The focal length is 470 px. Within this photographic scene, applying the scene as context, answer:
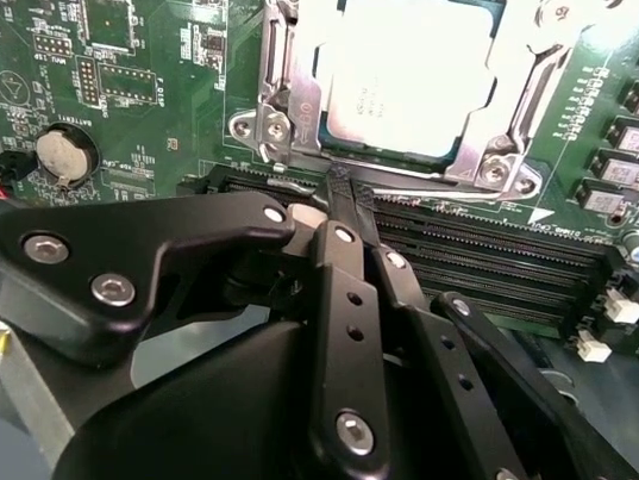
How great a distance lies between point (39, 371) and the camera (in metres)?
0.063

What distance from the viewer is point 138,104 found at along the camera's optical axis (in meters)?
0.158

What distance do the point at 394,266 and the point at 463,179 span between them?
0.045 meters

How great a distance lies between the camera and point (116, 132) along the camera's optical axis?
166 mm

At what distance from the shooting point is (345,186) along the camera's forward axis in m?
0.145

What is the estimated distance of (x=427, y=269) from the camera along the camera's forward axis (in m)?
0.176

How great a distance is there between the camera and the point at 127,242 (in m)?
0.079

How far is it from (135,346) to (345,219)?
0.071 meters

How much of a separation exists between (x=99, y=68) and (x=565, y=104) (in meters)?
0.146

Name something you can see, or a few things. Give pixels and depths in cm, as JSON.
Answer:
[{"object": "round coin battery", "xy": [63, 155], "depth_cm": 16.8}, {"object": "motherboard socket", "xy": [283, 130], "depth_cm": 14.9}, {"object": "green motherboard", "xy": [117, 68], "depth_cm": 15.2}, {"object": "cpu", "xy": [407, 68], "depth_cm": 13.0}]

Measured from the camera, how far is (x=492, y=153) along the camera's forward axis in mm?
144

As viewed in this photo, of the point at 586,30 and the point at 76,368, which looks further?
the point at 586,30

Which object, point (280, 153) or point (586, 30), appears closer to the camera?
point (586, 30)

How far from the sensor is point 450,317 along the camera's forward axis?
0.114 m

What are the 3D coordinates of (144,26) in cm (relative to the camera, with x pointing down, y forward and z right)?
(-6.6, 14.2, -5.4)

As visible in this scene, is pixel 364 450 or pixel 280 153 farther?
pixel 280 153

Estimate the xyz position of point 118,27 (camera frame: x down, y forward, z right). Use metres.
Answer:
(-0.066, 0.144, -0.063)

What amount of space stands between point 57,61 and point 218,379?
13.7 cm
